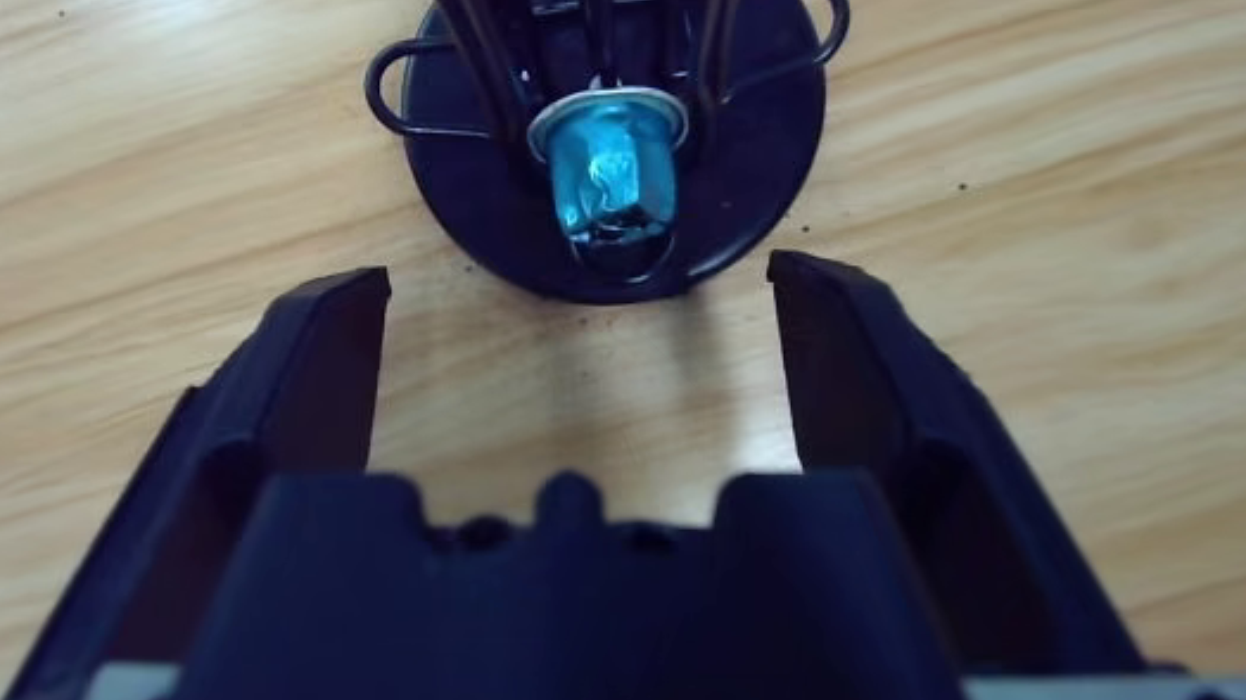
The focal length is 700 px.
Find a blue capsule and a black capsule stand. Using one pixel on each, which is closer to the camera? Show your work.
Blue capsule: pixel (608, 181), depth: about 14.6 cm
Black capsule stand: pixel (499, 217), depth: about 18.3 cm
Comparison: 14.6 < 18.3
Closer: blue capsule
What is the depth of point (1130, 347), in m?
0.168
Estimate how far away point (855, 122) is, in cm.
18.4
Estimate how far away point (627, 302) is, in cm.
17.8
